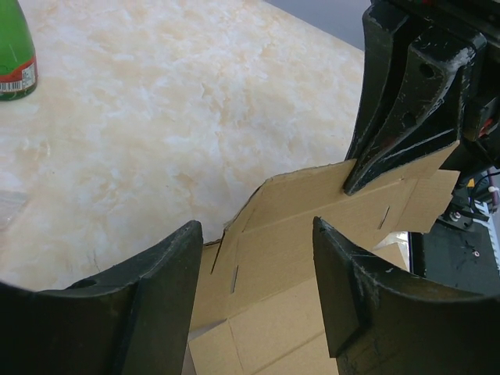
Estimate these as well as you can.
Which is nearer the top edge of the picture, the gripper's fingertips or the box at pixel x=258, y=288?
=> The gripper's fingertips are closer to the top edge than the box at pixel x=258, y=288.
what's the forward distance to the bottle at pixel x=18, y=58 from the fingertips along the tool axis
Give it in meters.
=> That'd be 0.176 meters.
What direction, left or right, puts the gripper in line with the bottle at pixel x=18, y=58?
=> Left.
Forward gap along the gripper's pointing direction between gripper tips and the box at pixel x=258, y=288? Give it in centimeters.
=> Something like 1.6 centimeters.
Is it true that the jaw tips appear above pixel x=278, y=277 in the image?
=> Yes.
